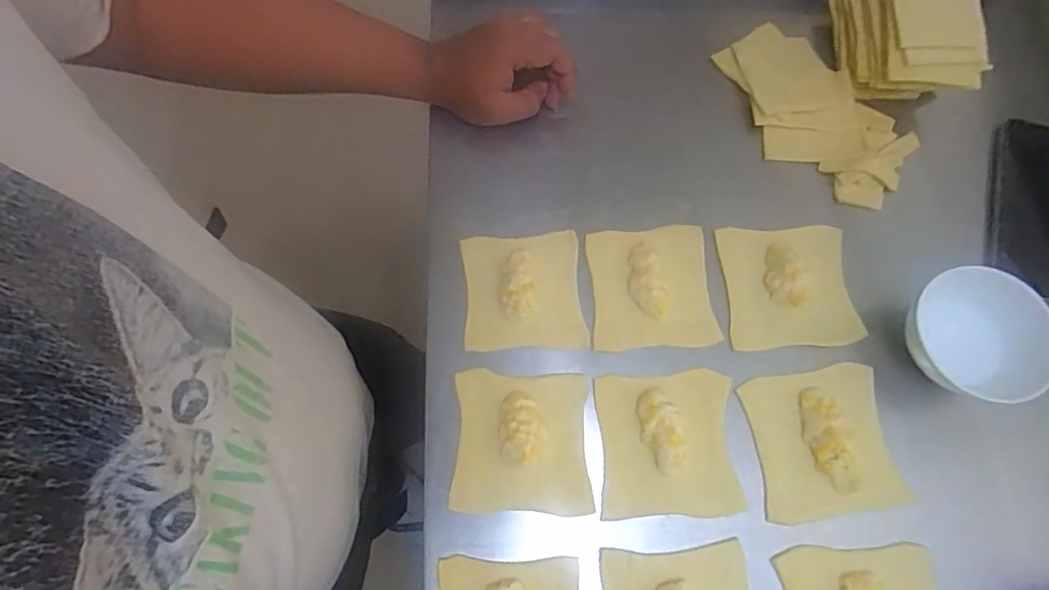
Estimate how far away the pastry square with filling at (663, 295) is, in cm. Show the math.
Opposite edges: (592, 336), (723, 337)
Actual span ≈ 10.8 cm
Span in pixels = √((723 − 592)² + (337 − 336)²) = 131 px
Focal length ≈ 580 px
Distance from the camera = focal length × actual span ÷ span in pixels = 580 × 10.8 ÷ 131 = 47.8 cm
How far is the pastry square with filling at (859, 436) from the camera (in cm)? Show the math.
Opposite edges: (805, 372), (840, 515)
Actual span ≈ 11.1 cm
Span in pixels = √((840 − 805)² + (515 − 372)²) = 147 px
Distance from the camera = focal length × actual span ÷ span in pixels = 580 × 11.1 ÷ 147 = 43.8 cm
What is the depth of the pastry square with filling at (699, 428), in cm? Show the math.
Opposite edges: (692, 369), (692, 517)
Actual span ≈ 11.1 cm
Span in pixels = 517 − 369 = 148 px
Distance from the camera = focal length × actual span ÷ span in pixels = 580 × 11.1 ÷ 148 = 43.5 cm
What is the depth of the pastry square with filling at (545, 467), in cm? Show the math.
Opposite edges: (481, 368), (481, 514)
Actual span ≈ 11.1 cm
Span in pixels = 514 − 368 = 146 px
Distance from the camera = focal length × actual span ÷ span in pixels = 580 × 11.1 ÷ 146 = 44.1 cm
